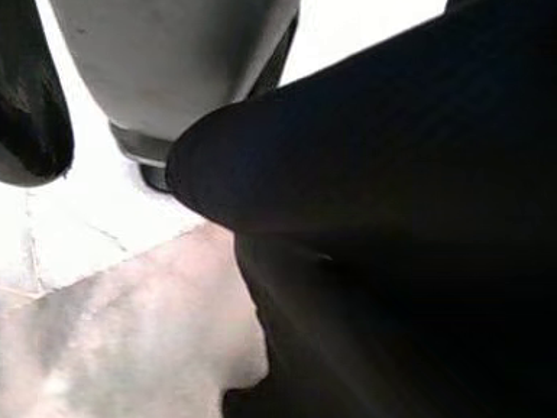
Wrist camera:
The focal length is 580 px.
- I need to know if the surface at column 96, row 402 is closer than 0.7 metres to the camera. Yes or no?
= Yes
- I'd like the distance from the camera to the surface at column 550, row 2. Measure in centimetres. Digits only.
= 7.5
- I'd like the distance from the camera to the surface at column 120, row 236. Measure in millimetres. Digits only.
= 571
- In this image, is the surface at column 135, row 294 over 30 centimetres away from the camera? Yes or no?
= Yes
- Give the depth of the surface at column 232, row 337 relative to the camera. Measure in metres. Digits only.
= 0.576
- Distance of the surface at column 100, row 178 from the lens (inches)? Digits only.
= 22.5
